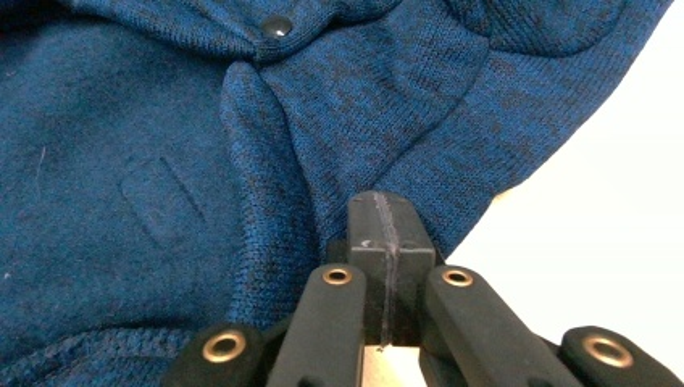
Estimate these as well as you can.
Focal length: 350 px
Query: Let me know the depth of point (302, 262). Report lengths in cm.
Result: Around 9 centimeters.
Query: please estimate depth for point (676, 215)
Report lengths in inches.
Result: Roughly 5 inches.
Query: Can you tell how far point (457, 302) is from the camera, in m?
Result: Roughly 0.06 meters.
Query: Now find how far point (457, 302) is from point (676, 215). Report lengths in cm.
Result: 11 centimeters
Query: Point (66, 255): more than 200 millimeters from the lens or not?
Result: Nope.
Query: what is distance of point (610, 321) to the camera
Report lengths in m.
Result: Around 0.11 meters.
